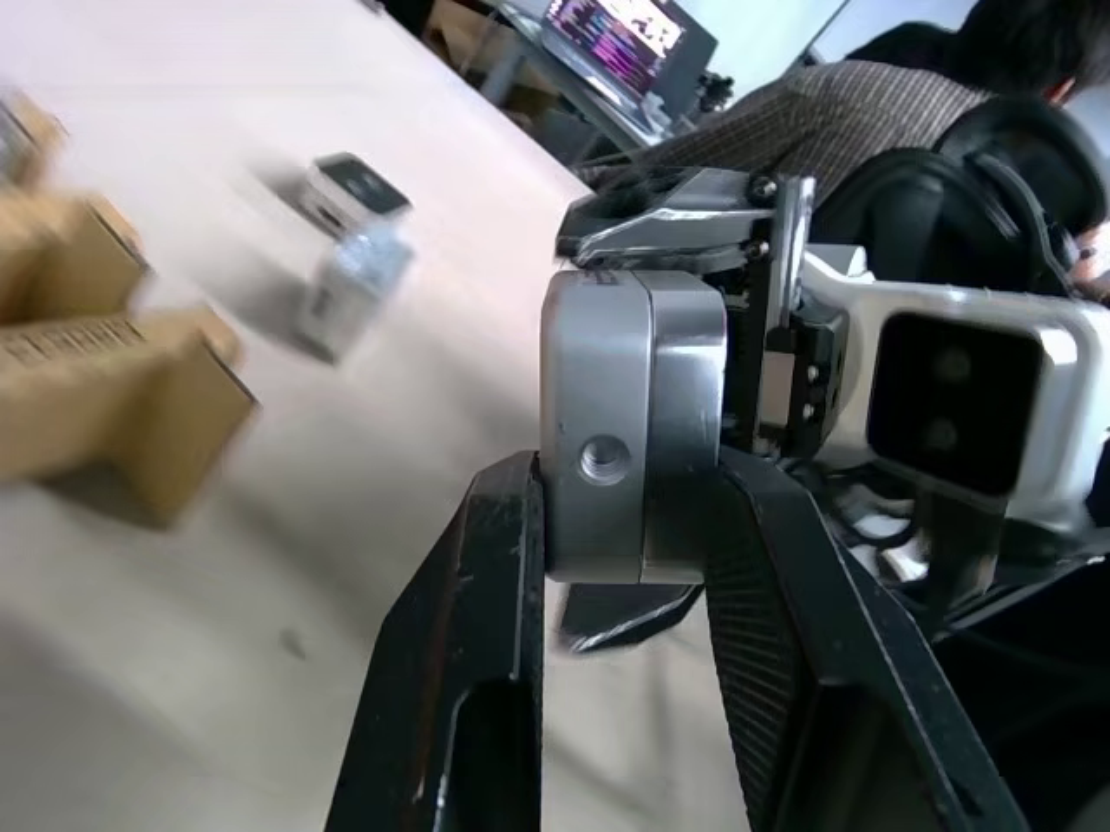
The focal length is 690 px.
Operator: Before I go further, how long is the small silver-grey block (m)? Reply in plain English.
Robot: A ruler laid along the small silver-grey block would read about 0.045 m.
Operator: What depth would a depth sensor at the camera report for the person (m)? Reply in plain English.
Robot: The photo places the person at a depth of 0.852 m.
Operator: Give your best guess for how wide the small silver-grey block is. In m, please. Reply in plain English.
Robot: From the image, the width of the small silver-grey block is estimated at 0.024 m.
